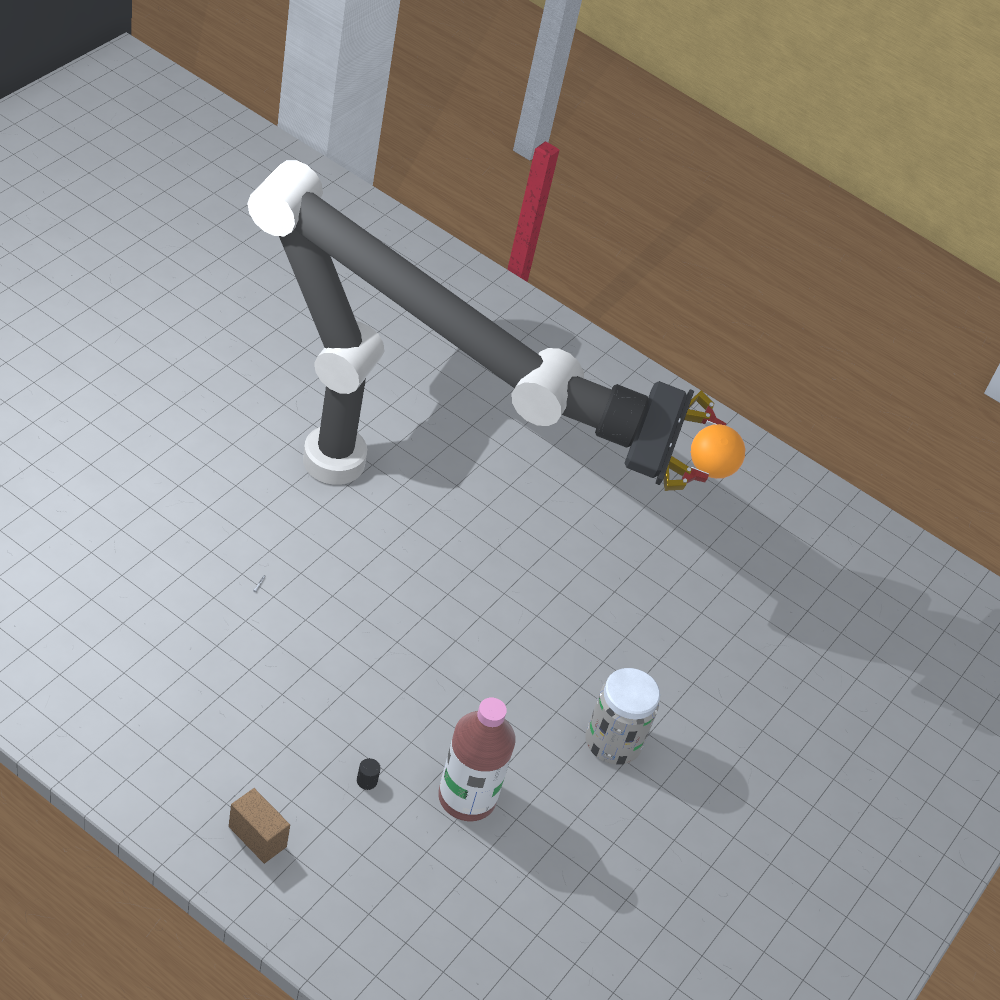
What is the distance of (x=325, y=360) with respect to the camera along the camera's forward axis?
2213mm

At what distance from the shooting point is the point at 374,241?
2089 mm

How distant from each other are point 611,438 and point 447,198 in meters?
2.20

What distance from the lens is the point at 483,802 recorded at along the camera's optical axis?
2034 mm

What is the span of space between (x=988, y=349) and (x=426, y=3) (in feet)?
5.58

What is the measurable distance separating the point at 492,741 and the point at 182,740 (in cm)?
37.1

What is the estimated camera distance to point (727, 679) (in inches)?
88.98

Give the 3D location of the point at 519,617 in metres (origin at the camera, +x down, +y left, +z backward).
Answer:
(0.148, -0.025, -2.269)

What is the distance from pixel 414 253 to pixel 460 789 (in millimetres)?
970

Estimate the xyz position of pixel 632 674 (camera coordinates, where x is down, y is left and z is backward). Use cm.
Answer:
(20.3, -15.4, -210.0)

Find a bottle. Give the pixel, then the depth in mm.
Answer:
[477, 762], 1971 mm

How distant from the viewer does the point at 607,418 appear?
6.741 ft

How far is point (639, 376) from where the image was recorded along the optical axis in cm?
259.9

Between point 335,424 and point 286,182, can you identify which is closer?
point 286,182

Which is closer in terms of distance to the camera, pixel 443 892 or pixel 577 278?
pixel 443 892

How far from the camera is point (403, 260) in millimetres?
2089

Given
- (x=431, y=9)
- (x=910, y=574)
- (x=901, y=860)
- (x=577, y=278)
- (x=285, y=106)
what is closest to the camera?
(x=901, y=860)

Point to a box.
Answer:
(259, 825)

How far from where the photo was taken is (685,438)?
2.53m
